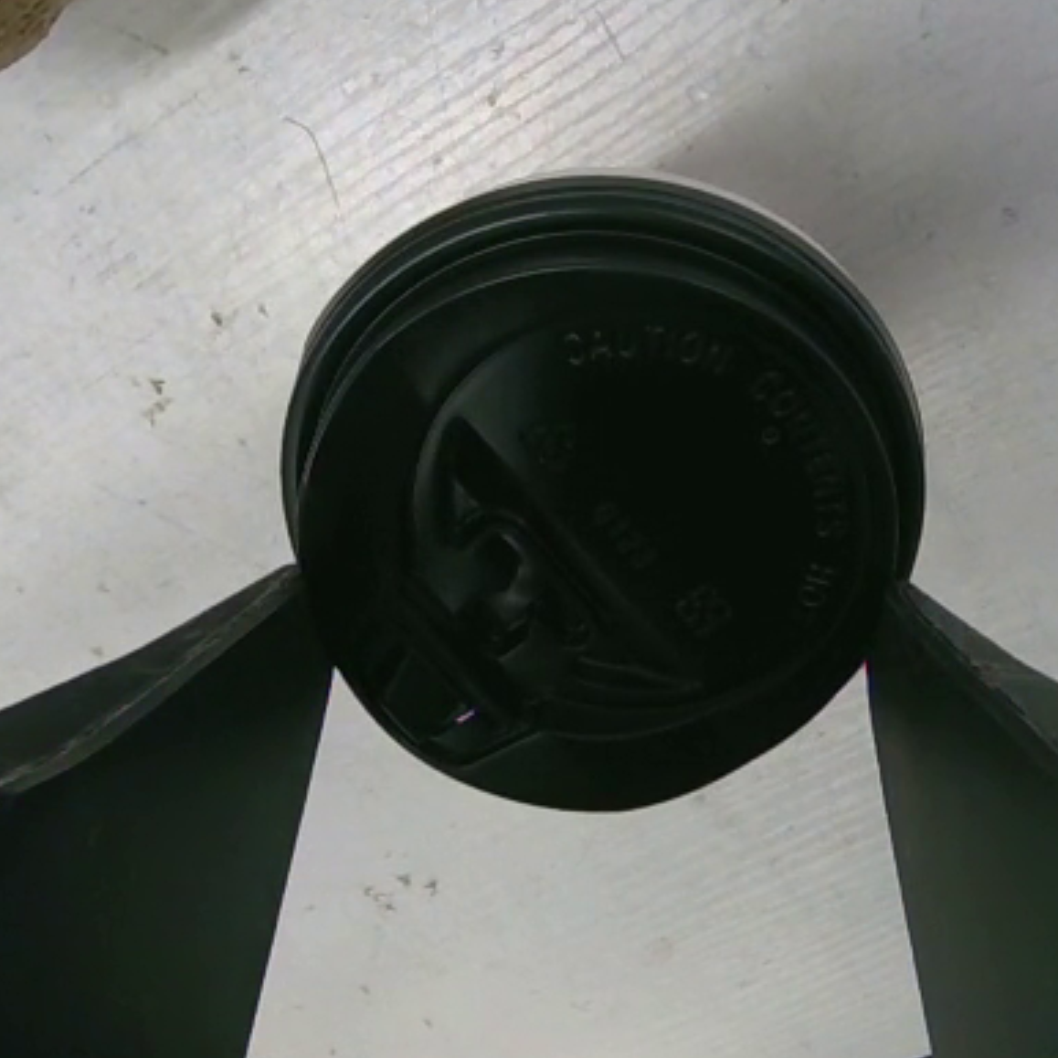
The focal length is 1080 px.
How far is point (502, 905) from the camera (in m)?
0.302
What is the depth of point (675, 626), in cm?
14.2
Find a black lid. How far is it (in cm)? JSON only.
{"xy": [604, 483], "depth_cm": 13.4}
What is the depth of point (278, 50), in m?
0.226
